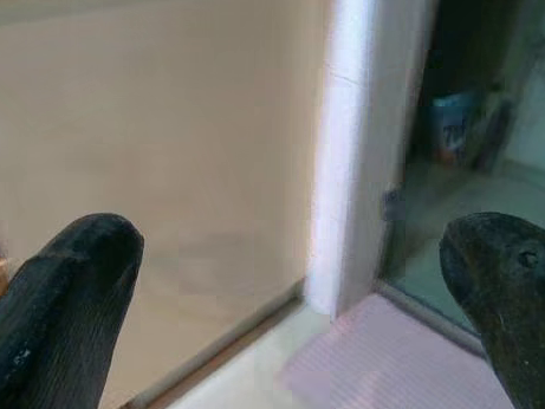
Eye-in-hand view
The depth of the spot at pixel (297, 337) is 110.4 centimeters.
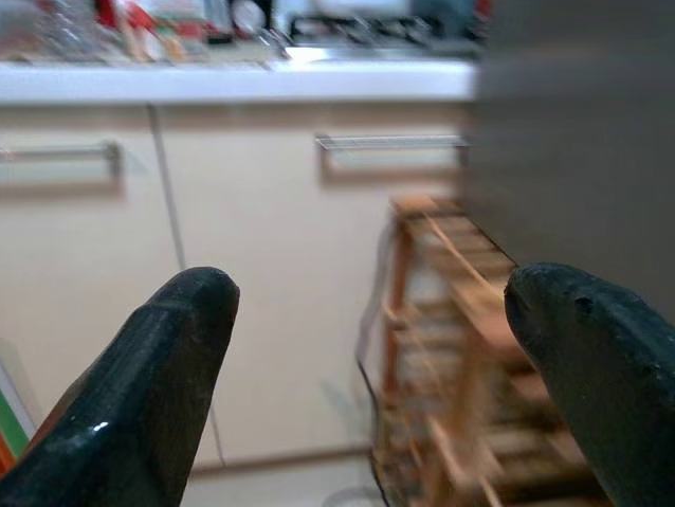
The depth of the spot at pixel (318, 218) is 60.4 centimeters.
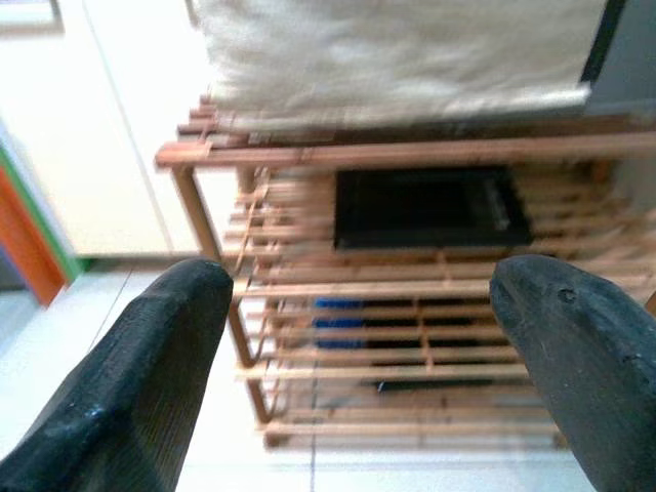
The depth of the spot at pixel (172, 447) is 7.1 centimeters.
